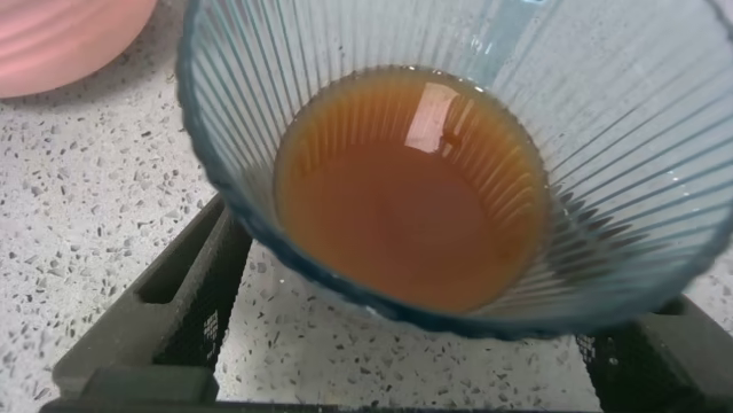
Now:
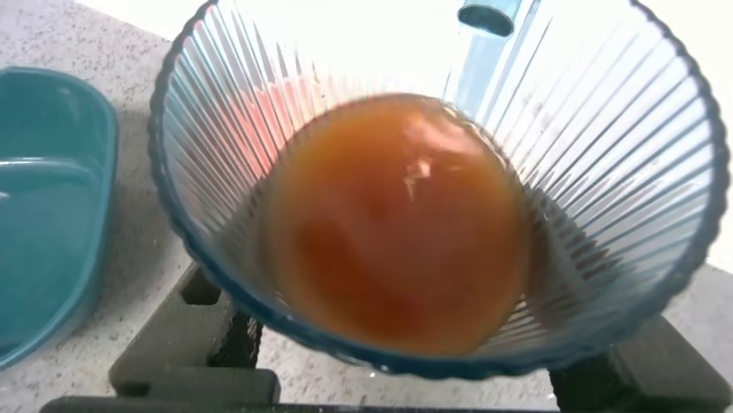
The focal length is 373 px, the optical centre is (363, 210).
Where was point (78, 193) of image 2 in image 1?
out of view
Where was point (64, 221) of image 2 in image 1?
out of view
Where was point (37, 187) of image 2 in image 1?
out of view
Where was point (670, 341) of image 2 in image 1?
on the gripper
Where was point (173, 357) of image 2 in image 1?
on the gripper
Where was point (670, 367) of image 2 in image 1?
on the gripper
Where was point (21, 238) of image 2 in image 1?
out of view
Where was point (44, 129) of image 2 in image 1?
out of view
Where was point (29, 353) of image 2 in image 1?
out of view
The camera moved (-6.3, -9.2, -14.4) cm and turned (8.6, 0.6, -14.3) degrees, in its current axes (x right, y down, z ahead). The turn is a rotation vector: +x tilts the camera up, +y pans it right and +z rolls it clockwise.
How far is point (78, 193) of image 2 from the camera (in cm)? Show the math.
In image 1: out of view, so can't triangulate
Estimated depth ≈ 30.1 cm
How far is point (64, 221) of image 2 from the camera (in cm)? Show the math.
In image 1: out of view, so can't triangulate
Estimated depth ≈ 29.1 cm
